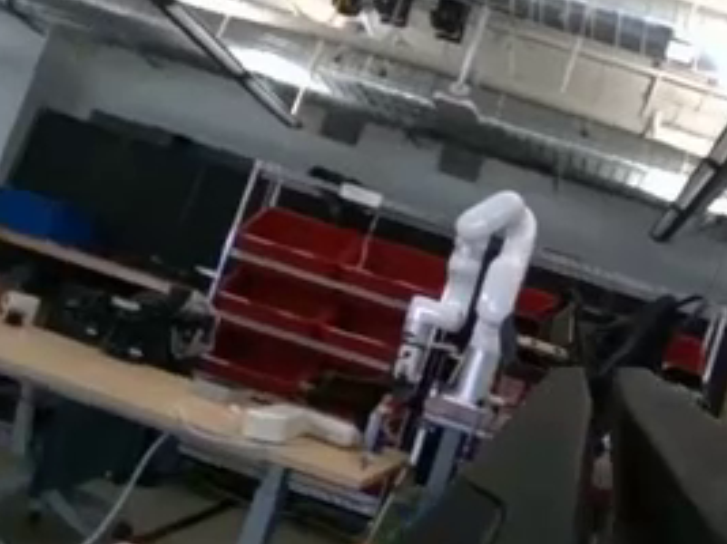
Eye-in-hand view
The distance between the lens and the spot at pixel (328, 85) is 4.9m.
The distance between the lens and the spot at pixel (360, 325) is 4.9m.
The distance between the lens and the spot at pixel (167, 91) is 5.3m.
The distance between the lens and the spot at pixel (123, 1) is 5.1m.
The distance between the lens and the spot at pixel (167, 140) is 5.2m.
The distance between the lens and the spot at pixel (330, 485) is 2.5m.
From where the picture was taken, the spot at pixel (505, 55) is about 4.4m away.
The direct distance between the spot at pixel (167, 140) and the spot at pixel (360, 325) works out to 1.5m.
